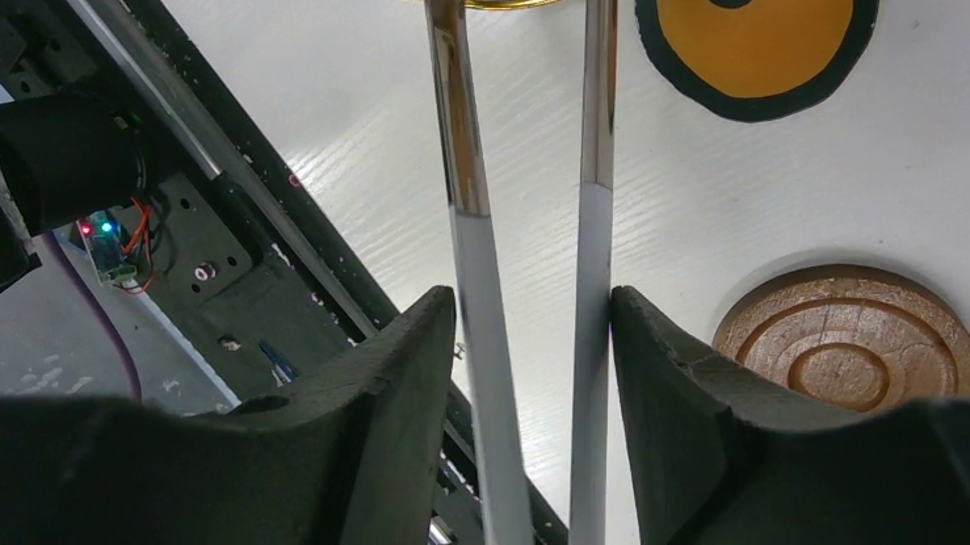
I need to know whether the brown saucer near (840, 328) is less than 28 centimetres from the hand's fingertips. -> yep
